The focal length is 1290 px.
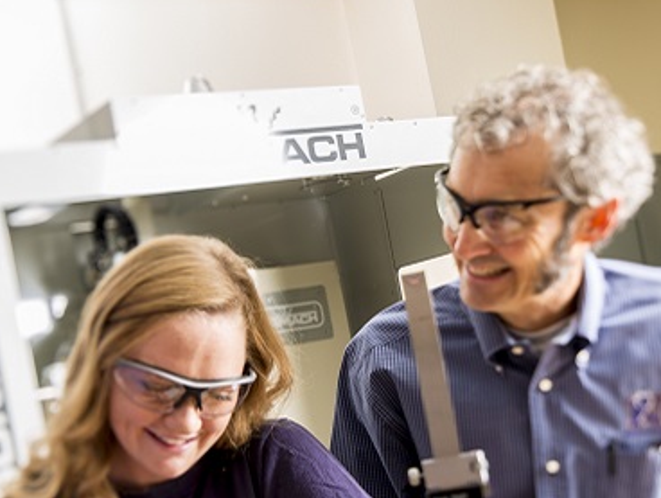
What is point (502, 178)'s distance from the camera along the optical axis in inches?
61.7

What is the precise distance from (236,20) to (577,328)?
0.58 metres

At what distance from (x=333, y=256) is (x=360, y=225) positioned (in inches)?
2.1

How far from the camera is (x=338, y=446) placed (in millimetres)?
1702

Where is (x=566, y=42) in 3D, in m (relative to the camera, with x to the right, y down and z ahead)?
(0.28, -0.24, 1.54)

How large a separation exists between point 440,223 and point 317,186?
18cm

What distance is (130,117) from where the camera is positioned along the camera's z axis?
1603 mm

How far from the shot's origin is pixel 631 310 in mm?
1519

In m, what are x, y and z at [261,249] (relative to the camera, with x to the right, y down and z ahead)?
(-0.09, 0.00, 1.69)

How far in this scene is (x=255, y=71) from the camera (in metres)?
1.68

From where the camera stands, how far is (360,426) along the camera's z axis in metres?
1.68

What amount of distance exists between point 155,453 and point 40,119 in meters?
0.48

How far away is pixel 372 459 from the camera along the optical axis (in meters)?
1.68

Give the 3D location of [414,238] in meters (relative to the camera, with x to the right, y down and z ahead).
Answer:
(0.10, -0.01, 1.62)

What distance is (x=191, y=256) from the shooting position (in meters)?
1.68

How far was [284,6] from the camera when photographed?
1.68 m

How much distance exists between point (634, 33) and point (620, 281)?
0.94ft

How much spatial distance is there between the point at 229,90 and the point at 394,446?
501mm
